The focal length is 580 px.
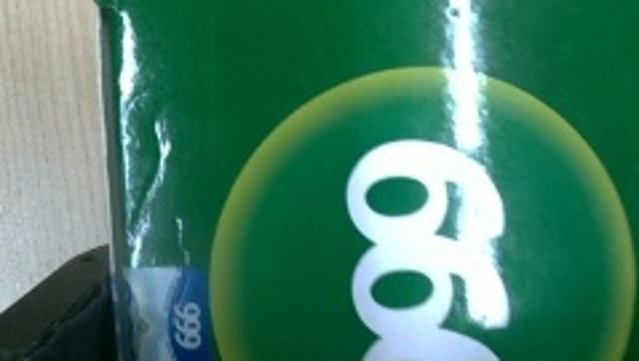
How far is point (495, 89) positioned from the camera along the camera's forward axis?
0.075m

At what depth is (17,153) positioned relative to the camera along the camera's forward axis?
0.489 feet

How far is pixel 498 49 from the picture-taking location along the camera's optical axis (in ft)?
0.239

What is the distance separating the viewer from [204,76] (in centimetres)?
7.7

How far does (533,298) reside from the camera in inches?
2.61

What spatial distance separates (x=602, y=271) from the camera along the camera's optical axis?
0.072 meters

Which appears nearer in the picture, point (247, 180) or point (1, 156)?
point (247, 180)

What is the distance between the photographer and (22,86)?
0.492 ft

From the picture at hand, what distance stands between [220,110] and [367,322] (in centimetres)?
3.3

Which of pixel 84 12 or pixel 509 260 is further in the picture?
pixel 84 12

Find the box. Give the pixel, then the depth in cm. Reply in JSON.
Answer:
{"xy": [413, 311], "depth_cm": 6.6}

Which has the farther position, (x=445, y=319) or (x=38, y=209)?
(x=38, y=209)

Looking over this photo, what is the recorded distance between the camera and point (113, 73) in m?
0.078

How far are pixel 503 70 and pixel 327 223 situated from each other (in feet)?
0.099

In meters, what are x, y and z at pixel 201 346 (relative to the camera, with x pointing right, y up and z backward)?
(-0.013, -0.019, -0.067)

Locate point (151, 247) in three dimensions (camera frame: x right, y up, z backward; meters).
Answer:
(-0.019, -0.008, -0.068)
